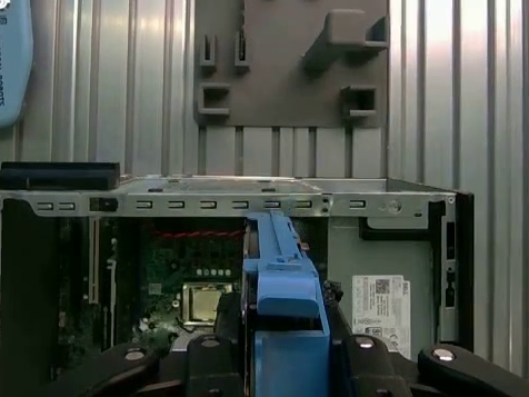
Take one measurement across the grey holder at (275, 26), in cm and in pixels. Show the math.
Physical span ≈ 19.9 cm
Edges: (196, 26), (386, 26)
Span in pixels = 386 − 196 = 190 px
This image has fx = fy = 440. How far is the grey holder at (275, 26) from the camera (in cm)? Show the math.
Distance = focal length × physical span ÷ span in pixels = 440 × 19.9 ÷ 190 = 46.1 cm
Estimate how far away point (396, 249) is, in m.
0.319
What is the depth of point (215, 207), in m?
0.303
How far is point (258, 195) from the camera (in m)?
0.305
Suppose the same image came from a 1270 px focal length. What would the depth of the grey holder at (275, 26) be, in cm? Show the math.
Distance = focal length × physical span ÷ span in pixels = 1270 × 19.9 ÷ 190 = 133.0 cm
